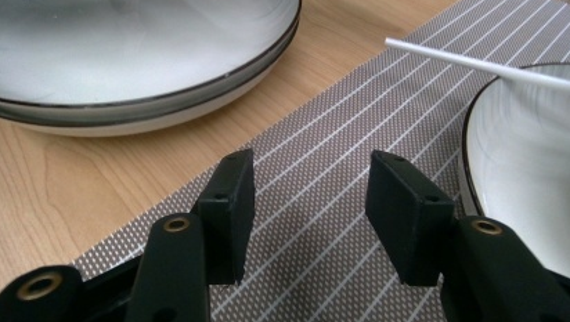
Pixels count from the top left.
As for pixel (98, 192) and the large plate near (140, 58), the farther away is the large plate near (140, 58).
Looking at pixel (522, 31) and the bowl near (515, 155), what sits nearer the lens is the bowl near (515, 155).
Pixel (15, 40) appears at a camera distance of 157 mm.
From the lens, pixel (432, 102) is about 178 mm away.
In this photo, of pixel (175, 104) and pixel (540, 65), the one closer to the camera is pixel (175, 104).
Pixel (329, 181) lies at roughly 141 mm from the camera.
